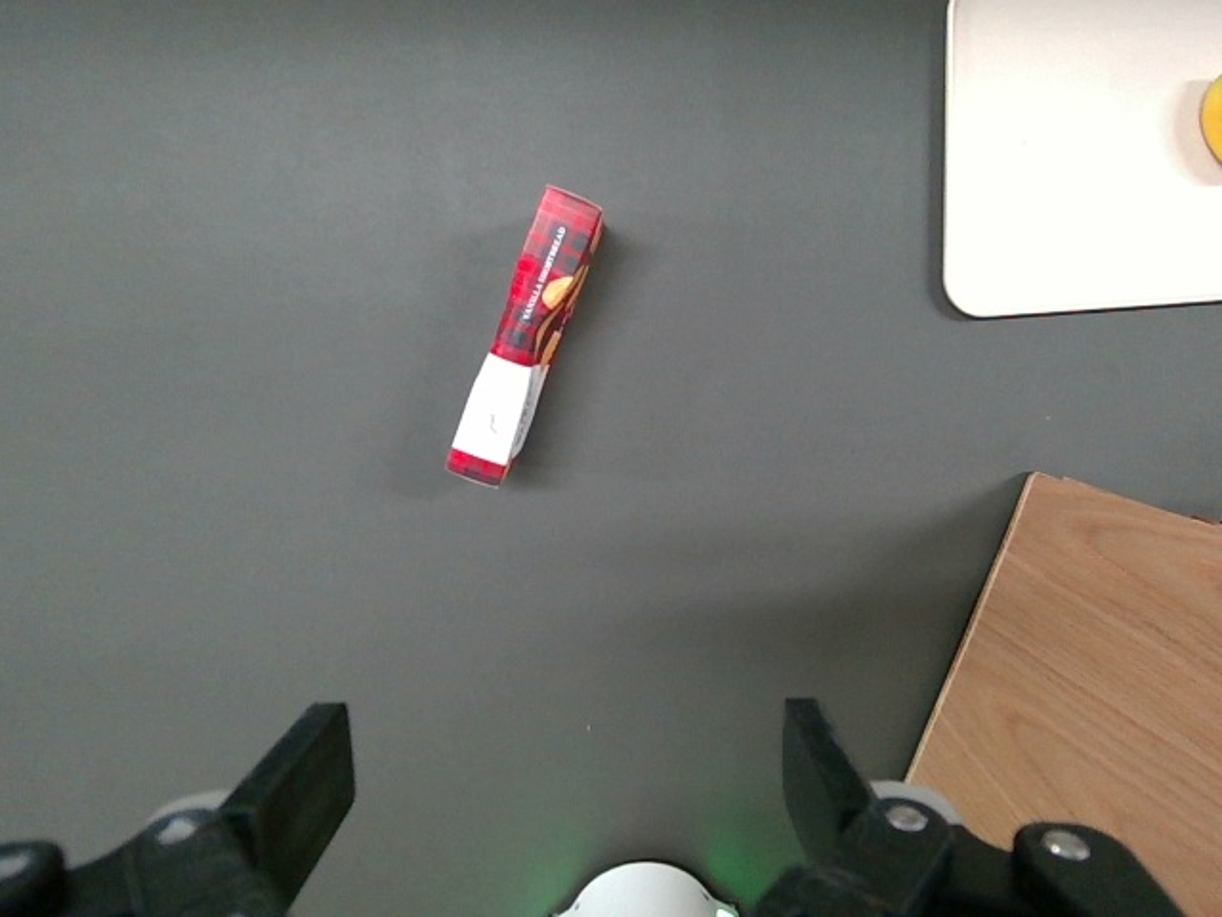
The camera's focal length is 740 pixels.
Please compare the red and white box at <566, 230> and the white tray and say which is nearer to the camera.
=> red and white box
